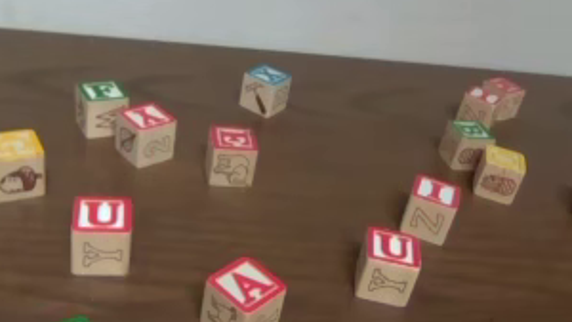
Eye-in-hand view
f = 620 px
Could you tell me whether the red-faced cube @ x=388, y=265 would fit into a gap 20 mm wide?
No
Where along the depth axis is the red-faced cube @ x=388, y=265, counting from the camera?
338 mm
